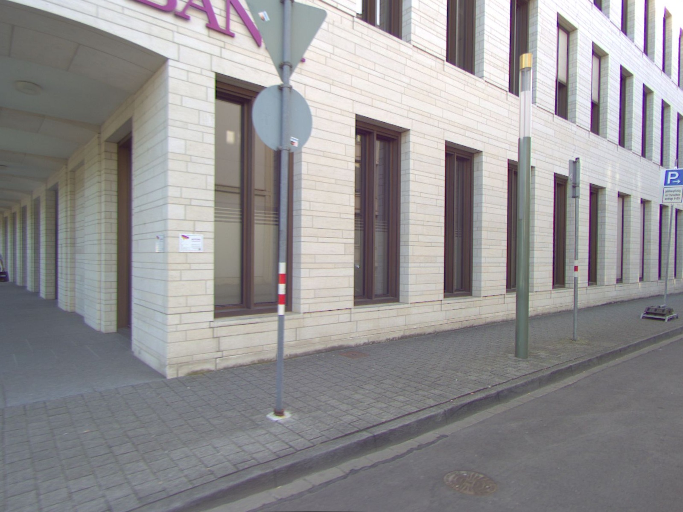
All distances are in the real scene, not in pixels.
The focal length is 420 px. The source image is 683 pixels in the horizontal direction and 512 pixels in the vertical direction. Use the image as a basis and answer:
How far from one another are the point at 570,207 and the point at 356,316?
28.6 ft

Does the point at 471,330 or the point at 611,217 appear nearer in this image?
the point at 471,330

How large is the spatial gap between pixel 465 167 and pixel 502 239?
6.04 feet

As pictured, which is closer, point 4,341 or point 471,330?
point 4,341

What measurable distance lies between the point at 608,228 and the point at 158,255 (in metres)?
14.6

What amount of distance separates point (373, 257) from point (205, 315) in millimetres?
3537

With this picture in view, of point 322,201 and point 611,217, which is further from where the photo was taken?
point 611,217

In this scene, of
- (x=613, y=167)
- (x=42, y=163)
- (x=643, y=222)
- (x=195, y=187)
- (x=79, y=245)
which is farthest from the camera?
(x=643, y=222)

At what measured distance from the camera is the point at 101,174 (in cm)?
746

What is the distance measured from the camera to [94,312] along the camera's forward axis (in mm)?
7657

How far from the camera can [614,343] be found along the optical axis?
25.3 feet

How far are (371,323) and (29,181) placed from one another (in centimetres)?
1285

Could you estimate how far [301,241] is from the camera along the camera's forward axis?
6134 millimetres

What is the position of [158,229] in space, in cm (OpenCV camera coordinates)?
(-221, -31, 495)

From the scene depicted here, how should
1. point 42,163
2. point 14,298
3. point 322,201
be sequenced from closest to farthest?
point 322,201, point 42,163, point 14,298

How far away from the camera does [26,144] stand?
9.09m

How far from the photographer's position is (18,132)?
324 inches

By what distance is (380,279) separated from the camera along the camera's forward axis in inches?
314

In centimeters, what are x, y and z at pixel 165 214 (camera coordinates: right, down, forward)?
(-207, -47, 482)

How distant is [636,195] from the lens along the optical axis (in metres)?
16.5

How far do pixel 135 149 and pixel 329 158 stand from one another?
2.77 m

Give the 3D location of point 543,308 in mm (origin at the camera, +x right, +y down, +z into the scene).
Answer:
(5281, 1328, 11333)

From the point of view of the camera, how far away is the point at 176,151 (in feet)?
16.0
